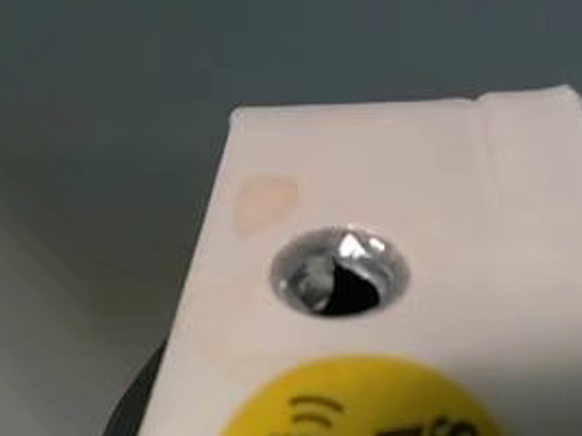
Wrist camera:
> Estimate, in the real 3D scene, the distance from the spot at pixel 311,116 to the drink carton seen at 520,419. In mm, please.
Roughly 32mm in a straight line.
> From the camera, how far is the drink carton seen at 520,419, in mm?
The drink carton seen at 520,419 sits about 66mm away.
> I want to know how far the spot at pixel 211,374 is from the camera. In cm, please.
It's 7.0cm away.
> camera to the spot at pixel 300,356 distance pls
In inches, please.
The camera is 2.7in from the spot at pixel 300,356.
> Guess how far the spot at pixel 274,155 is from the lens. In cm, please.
Somewhere near 7.6cm.
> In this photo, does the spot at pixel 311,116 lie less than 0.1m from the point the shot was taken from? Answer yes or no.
yes
